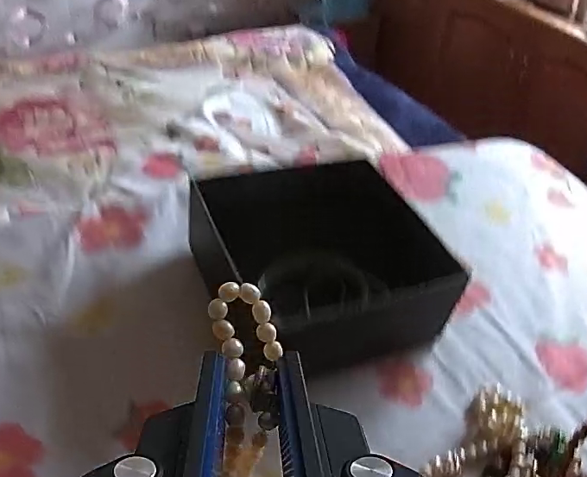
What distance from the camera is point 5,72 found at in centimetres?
113.7

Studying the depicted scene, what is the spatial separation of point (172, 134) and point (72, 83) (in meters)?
0.364

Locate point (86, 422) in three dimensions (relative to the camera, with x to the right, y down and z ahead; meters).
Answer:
(-0.104, 0.094, 0.244)

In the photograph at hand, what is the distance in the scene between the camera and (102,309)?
30.3 centimetres

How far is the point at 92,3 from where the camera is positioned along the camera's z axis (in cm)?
178.8

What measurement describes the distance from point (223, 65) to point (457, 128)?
34.82 inches

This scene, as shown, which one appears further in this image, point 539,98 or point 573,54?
point 539,98

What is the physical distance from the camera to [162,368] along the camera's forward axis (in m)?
0.279

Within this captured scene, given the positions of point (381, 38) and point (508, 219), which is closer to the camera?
point (508, 219)

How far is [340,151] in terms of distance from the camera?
944 mm

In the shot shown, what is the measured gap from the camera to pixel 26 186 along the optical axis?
80.9 centimetres

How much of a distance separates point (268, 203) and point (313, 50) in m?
1.109

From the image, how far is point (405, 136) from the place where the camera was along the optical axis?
1.125 metres

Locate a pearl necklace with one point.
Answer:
[245, 314]

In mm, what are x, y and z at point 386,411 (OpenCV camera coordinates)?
(52, 94, 277)

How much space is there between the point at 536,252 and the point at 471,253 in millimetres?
64

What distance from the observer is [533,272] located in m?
0.387

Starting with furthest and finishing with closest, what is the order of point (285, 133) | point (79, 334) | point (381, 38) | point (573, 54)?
point (381, 38) → point (573, 54) → point (285, 133) → point (79, 334)
